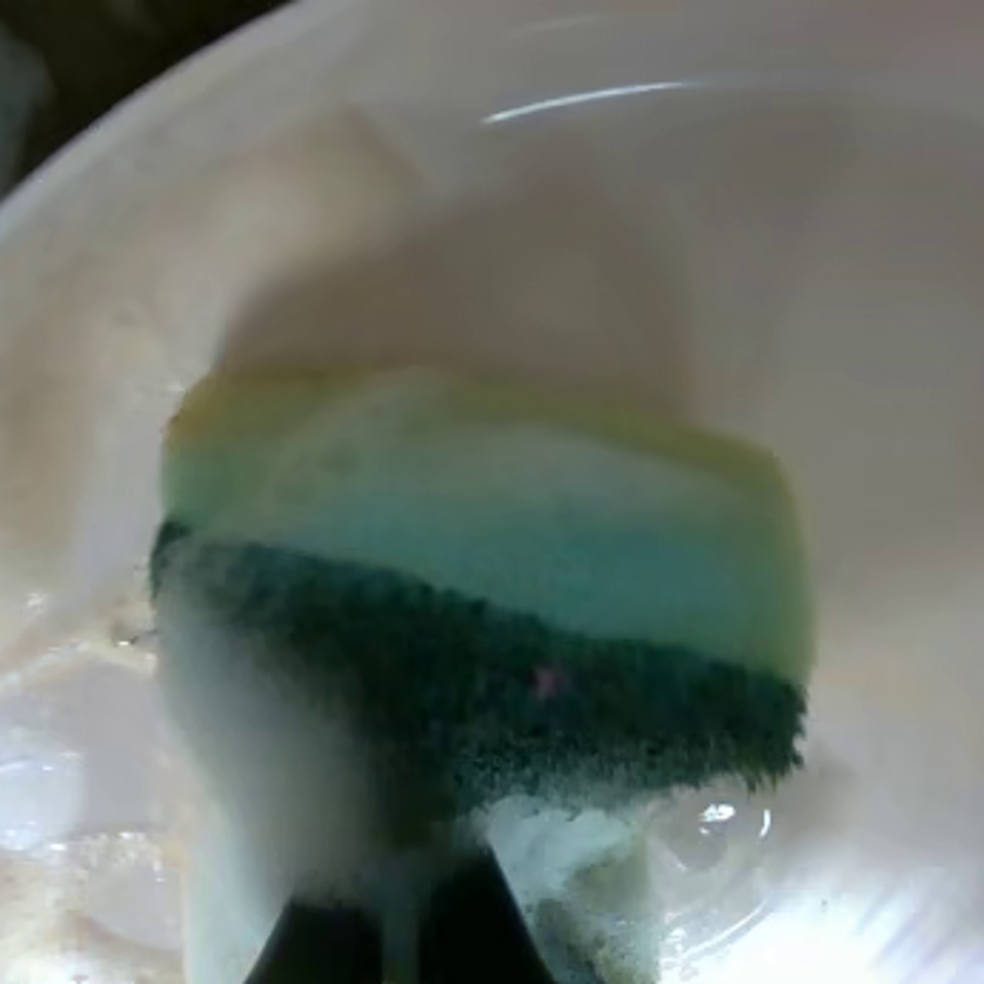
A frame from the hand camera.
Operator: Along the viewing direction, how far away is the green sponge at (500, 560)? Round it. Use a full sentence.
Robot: The estimated depth of the green sponge at (500, 560) from the camera is 8 cm.
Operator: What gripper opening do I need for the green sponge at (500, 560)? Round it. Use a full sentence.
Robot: Measured across, the green sponge at (500, 560) comes to 4 cm.
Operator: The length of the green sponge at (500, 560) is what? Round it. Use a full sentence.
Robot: The longest side of the green sponge at (500, 560) is approximately 7 cm.
